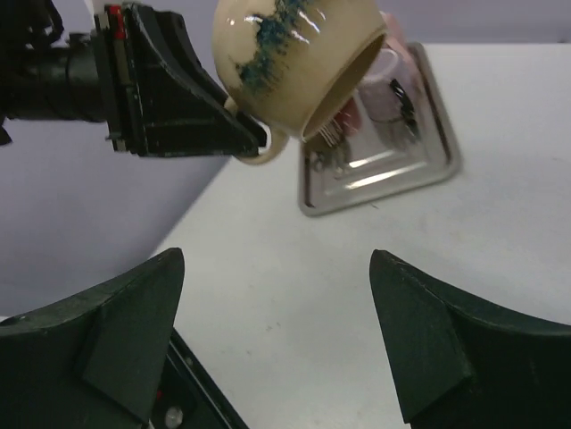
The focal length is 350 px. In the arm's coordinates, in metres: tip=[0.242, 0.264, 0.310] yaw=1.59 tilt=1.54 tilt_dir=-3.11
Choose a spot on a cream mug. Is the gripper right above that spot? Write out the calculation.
Cream mug: at (292, 58)
Going straight down, the gripper lands at: (432, 393)
Error right in the picture ≈ 0.023 m, ignoring height (the point only appears left of the landing spot because of the viewpoint)
Error up in the picture ≈ 0.106 m
Picture right, in the arm's axes = (cos(yaw), sin(yaw)) = (cos(1.59), sin(1.59)) = (-0.019, 1.000)
Picture up, in the arm's axes = (-sin(yaw), cos(yaw)) = (-1.000, -0.019)
Move = error right * picture right + error up * picture up = 0.023 * (-0.019, 1.000) + 0.106 * (-1.000, -0.019) = (-0.106, 0.021) m
New position = tip + move = (0.242, 0.264) + (-0.106, 0.021) = (0.136, 0.285) m
Length of the move = sqrt((-0.106)^2 + 0.021^2) = 0.108 m
Lined up (within 0.02 m)? 0.108 >= 0.02, so no
